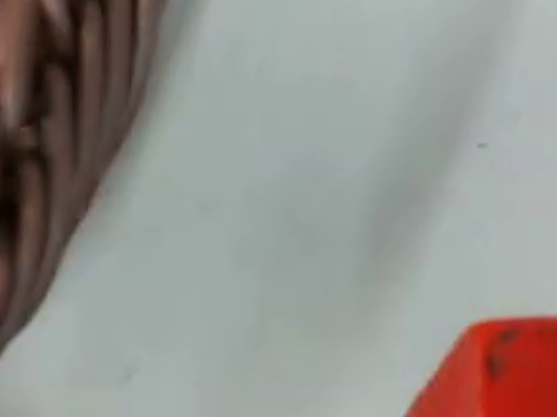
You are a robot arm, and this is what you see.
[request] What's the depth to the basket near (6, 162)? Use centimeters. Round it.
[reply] 14 cm
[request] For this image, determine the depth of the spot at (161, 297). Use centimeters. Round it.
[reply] 20 cm
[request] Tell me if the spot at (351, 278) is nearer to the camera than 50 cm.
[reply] yes
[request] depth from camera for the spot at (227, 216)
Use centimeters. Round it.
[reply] 21 cm
